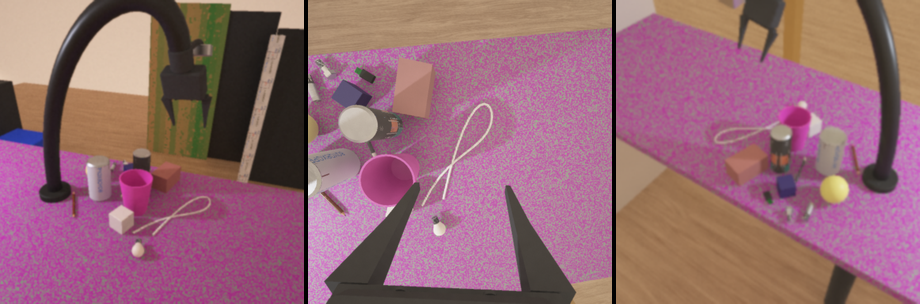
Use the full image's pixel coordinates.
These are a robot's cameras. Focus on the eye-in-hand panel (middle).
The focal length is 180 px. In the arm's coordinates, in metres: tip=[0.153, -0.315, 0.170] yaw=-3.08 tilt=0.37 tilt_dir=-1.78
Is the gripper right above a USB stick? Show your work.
USB stick: pixel (365, 74)
Going straight down, the gripper lands at: (458, 149)
Error right in the image ≈ -0.186 m
Error up in the image ≈ 0.146 m
Image right, in the arm's axes = (cos(yaw), sin(yaw)) = (cos(-3.08), sin(-3.08)) = (-0.998, -0.062)
Image up, in the arm's axes = (-sin(yaw), cos(yaw)) = (0.062, -0.998)
Move = error right * image right + error up * image up = -0.186 * (-0.998, -0.062) + 0.146 * (0.062, -0.998) = (0.195, -0.134) m
New position = tip + move = (0.153, -0.315) + (0.195, -0.134) = (0.348, -0.449) m
Length of the move = sqrt(0.195^2 + (-0.134)^2) = 0.237 m
Lined up (within 0.02 m)? 0.237 >= 0.02, so no
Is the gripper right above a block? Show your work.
Block: pixel (413, 88)
Going straight down, the gripper lands at: (458, 149)
Error right in the image ≈ -0.083 m
Error up in the image ≈ 0.116 m
Image right, in the arm's axes = (cos(yaw), sin(yaw)) = (cos(-3.08), sin(-3.08)) = (-0.998, -0.062)
Image up, in the arm's axes = (-sin(yaw), cos(yaw)) = (0.062, -0.998)
Move = error right * image right + error up * image up = -0.083 * (-0.998, -0.062) + 0.116 * (0.062, -0.998) = (0.090, -0.111) m
New position = tip + move = (0.153, -0.315) + (0.090, -0.111) = (0.243, -0.426) m
Length of the move = sqrt(0.090^2 + (-0.111)^2) = 0.143 m
Lined up (within 0.02 m)? 0.143 >= 0.02, so no
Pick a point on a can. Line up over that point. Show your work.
Can: pixel (369, 124)
Going straight down, the gripper lands at: (458, 149)
Error right in the image ≈ -0.127 m
Error up in the image ≈ 0.049 m
Image right, in the arm's axes = (cos(yaw), sin(yaw)) = (cos(-3.08), sin(-3.08)) = (-0.998, -0.062)
Image up, in the arm's axes = (-sin(yaw), cos(yaw)) = (0.062, -0.998)
Move = error right * image right + error up * image up = -0.127 * (-0.998, -0.062) + 0.049 * (0.062, -0.998) = (0.130, -0.041) m
New position = tip + move = (0.153, -0.315) + (0.130, -0.041) = (0.283, -0.356) m
Length of the move = sqrt(0.130^2 + (-0.041)^2) = 0.136 m
Lined up before moving (within 0.02 m)? 0.136 >= 0.02, so no
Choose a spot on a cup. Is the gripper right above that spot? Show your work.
Cup: pixel (388, 178)
Going straight down, the gripper lands at: (458, 149)
Error right in the image ≈ -0.143 m
Error up in the image ≈ -0.058 m
Image right, in the arm's axes = (cos(yaw), sin(yaw)) = (cos(-3.08), sin(-3.08)) = (-0.998, -0.062)
Image up, in the arm's axes = (-sin(yaw), cos(yaw)) = (0.062, -0.998)
Move = error right * image right + error up * image up = -0.143 * (-0.998, -0.062) + (-0.058) * (0.062, -0.998) = (0.139, 0.067) m
New position = tip + move = (0.153, -0.315) + (0.139, 0.067) = (0.292, -0.248) m
Length of the move = sqrt(0.139^2 + 0.067^2) = 0.154 m
Lined up (within 0.02 m)? 0.154 >= 0.02, so no
